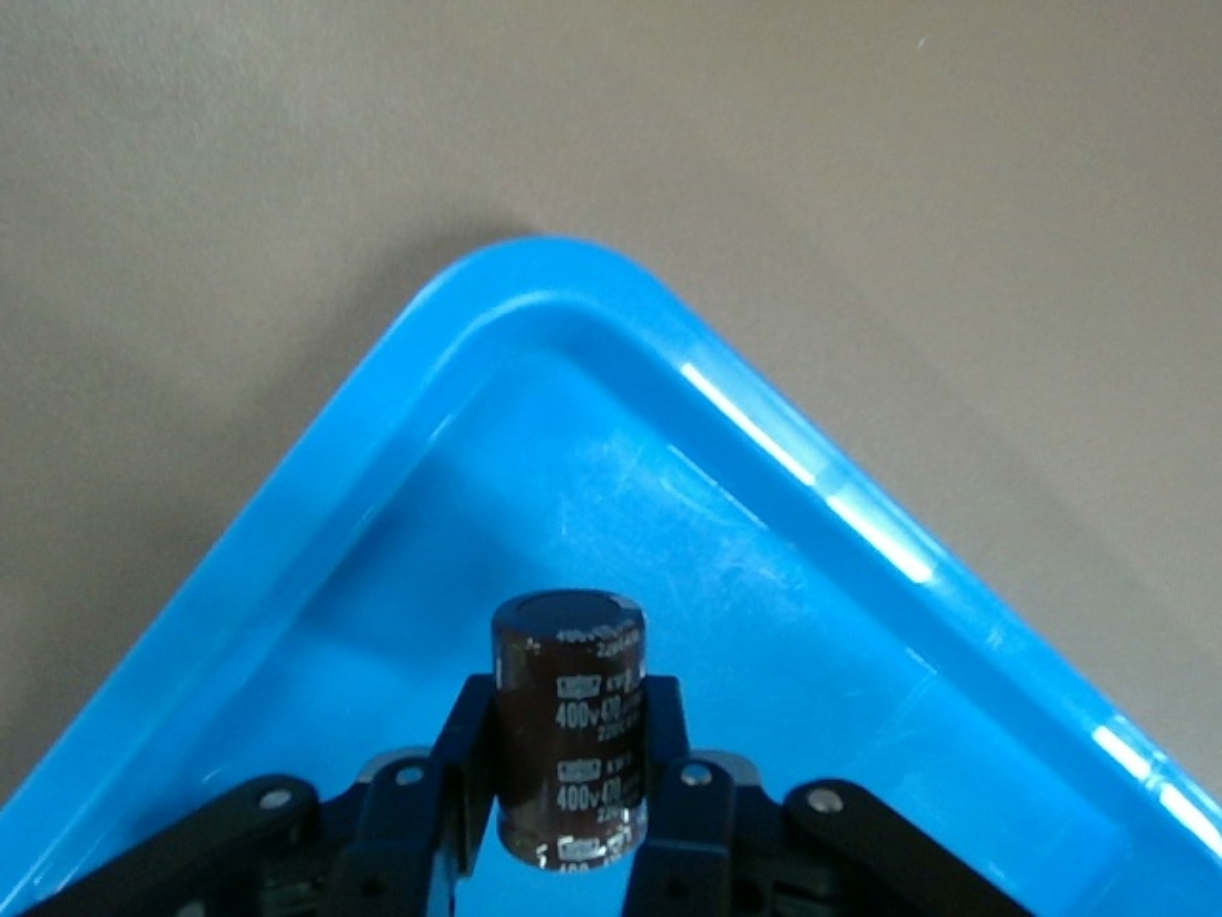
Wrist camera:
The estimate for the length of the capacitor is 5.0 centimetres.
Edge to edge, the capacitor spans 2.6 centimetres.
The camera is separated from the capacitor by 12.7 centimetres.
